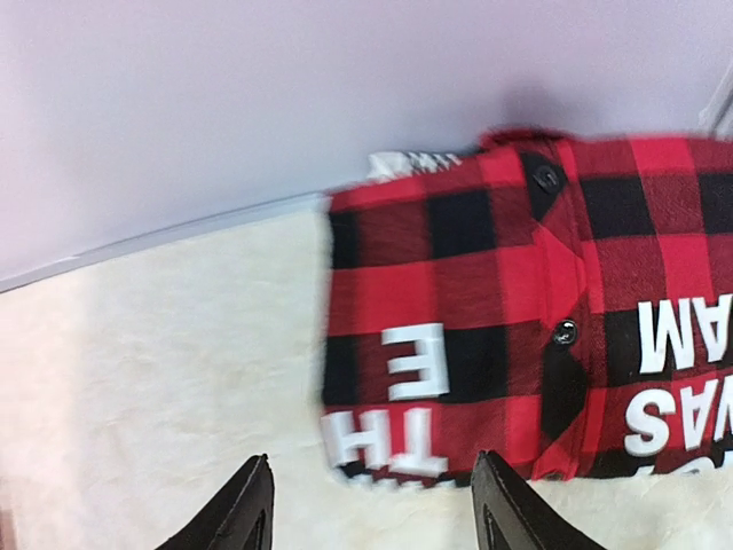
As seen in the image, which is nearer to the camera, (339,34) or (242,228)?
(339,34)

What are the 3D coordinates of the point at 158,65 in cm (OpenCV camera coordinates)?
(-13.2, -13.1, 19.8)

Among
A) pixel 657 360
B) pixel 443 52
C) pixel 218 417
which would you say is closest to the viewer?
pixel 657 360

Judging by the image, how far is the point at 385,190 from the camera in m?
0.225

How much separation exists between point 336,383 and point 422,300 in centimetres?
6.2

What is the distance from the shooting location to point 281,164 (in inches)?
11.97

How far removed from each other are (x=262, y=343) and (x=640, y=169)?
0.295 metres

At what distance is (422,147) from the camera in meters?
0.289

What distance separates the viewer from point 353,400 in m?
0.197

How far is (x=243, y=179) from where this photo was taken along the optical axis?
12.60 inches

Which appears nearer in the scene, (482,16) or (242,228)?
(482,16)

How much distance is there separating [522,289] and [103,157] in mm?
332

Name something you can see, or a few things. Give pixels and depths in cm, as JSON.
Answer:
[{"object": "plaid shirt", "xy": [515, 332], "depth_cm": 17.9}]

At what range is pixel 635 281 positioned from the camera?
0.165m

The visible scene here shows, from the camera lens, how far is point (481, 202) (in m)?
0.202

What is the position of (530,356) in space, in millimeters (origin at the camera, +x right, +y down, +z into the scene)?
(78, 40, 175)

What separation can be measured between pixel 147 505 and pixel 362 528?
0.217m

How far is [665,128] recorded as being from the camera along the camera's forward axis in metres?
0.249
